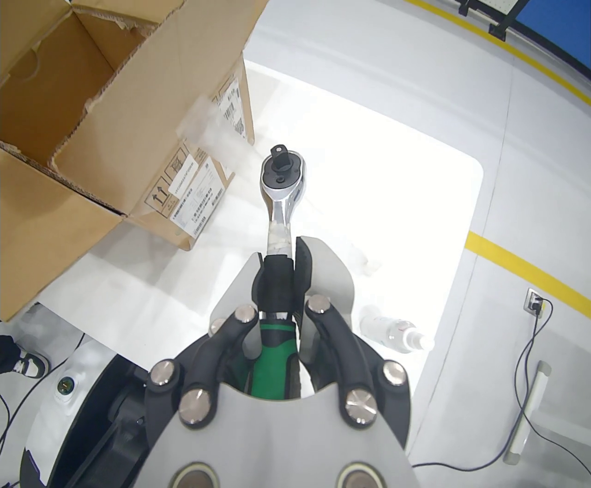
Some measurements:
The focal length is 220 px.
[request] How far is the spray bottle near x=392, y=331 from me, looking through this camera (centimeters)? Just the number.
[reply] 26.7
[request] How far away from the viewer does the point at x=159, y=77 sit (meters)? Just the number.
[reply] 0.146
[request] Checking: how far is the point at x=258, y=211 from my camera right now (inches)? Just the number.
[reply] 15.3
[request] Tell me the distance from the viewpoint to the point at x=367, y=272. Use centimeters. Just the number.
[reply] 37.5
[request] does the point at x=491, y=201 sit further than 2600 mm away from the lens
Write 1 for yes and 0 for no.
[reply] 0
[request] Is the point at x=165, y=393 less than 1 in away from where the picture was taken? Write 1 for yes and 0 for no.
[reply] 0
